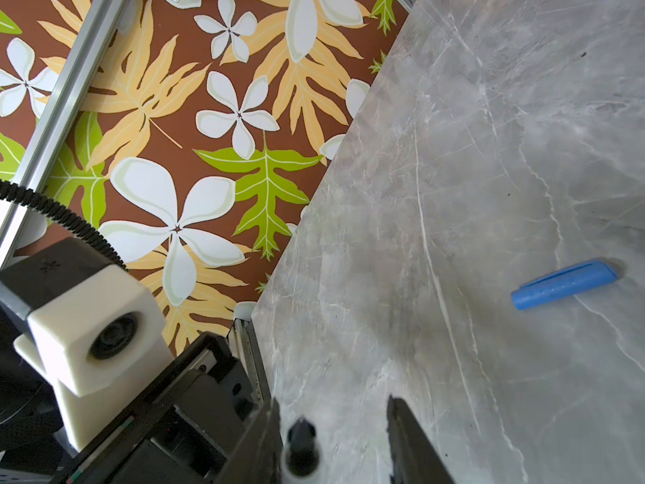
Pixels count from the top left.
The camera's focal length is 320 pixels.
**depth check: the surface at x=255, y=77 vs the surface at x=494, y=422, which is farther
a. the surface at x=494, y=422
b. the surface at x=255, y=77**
b. the surface at x=255, y=77

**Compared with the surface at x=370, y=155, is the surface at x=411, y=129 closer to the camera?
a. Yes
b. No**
a. Yes

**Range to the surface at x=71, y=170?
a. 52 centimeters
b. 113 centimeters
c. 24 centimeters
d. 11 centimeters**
a. 52 centimeters

